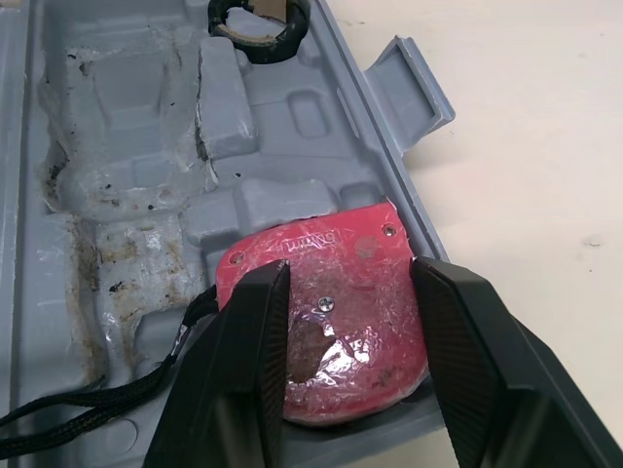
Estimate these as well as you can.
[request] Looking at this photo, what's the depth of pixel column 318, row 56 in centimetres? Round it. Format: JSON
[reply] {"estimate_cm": 16}
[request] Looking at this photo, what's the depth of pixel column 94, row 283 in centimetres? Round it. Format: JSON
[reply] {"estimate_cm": 11}
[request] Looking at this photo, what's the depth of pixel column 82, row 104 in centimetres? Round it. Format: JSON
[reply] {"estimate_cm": 15}
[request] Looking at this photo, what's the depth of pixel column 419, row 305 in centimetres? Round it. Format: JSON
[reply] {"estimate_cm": 10}
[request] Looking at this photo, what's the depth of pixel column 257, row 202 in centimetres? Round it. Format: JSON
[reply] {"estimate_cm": 12}
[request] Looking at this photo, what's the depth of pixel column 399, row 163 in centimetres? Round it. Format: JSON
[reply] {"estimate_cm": 13}
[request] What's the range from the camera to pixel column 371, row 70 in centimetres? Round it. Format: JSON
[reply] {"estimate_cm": 15}
